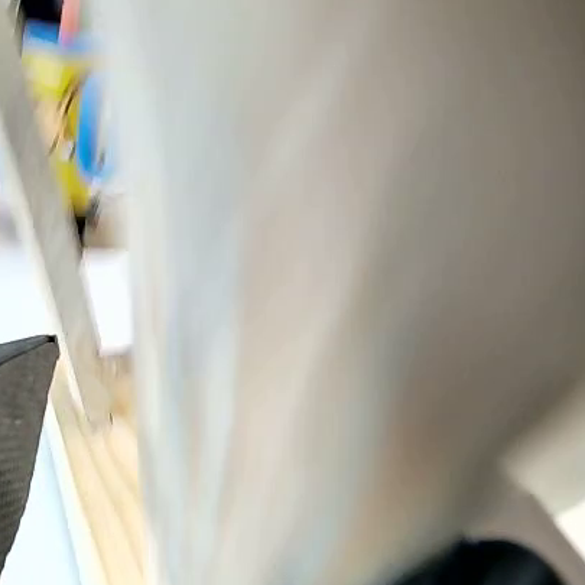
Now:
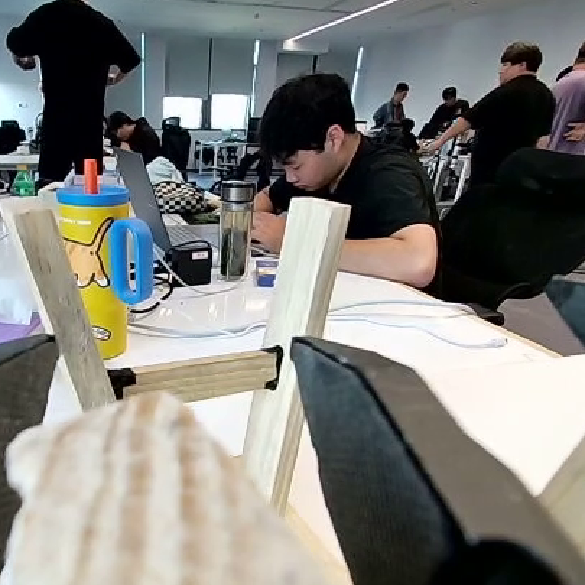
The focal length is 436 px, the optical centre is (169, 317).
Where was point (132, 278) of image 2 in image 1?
[99, 152]
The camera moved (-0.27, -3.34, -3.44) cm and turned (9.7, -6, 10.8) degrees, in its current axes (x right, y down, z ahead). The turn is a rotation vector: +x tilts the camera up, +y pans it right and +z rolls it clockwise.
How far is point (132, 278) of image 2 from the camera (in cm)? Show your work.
Match in image 1: (99, 152)
Lens distortion: small
Corrected for the turn = (99, 152) rotated by (-9.7, 6, -10.8) degrees = (126, 244)
Shift in y = 244 − 278 = -34 px
Pixels from centre = 244 − 317 = -73 px
Depth = (focal length × move down − pixels from centre × move ahead) / shift = (436 × (-3.34) − (-73) × (-3.44)) / (-34) = (-1456.24 − 251.12) / (-34) = -1707.36 / (-34) = 50.2 cm
